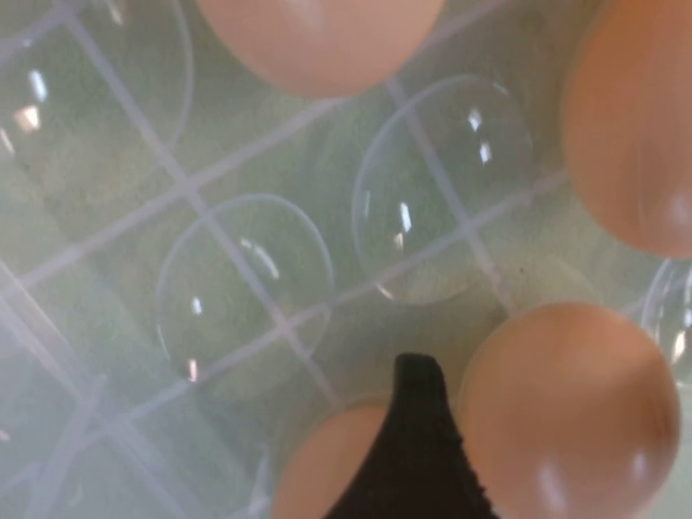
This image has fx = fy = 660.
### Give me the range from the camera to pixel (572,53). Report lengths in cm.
~13.2 centimeters

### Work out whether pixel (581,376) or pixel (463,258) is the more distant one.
pixel (463,258)

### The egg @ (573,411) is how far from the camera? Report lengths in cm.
~11.9 centimeters

